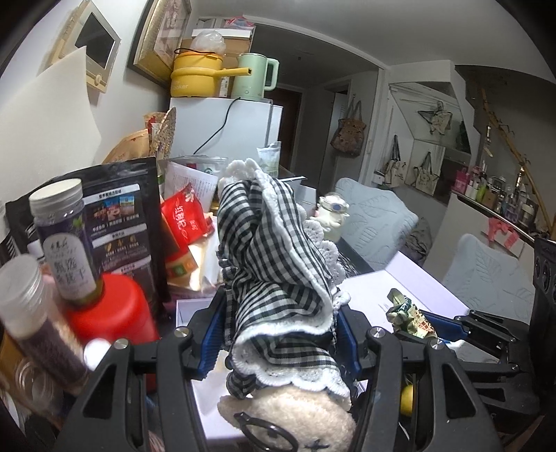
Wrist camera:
> Tell me the distance between the camera and the packet at (410, 313). Use inches.
5.2 inches
> Which object has the greater depth, the black pouch at (125, 223) or the red canister at (111, 313)?
The black pouch
> Note to self: check how much farther the surface at (371, 184) is from the camera than the black-and-white checked dress at (275, 257). Use inches.
72.3 inches
> what is distance of the surface at (184, 97) to the camera
Use inches.
28.1 inches
> Can you see whether the surface at (354, 123) or the surface at (371, 274) is farther from the camera?
The surface at (354, 123)
> How much distance separates the camera from the surface at (424, 164), in inches?
77.4 inches
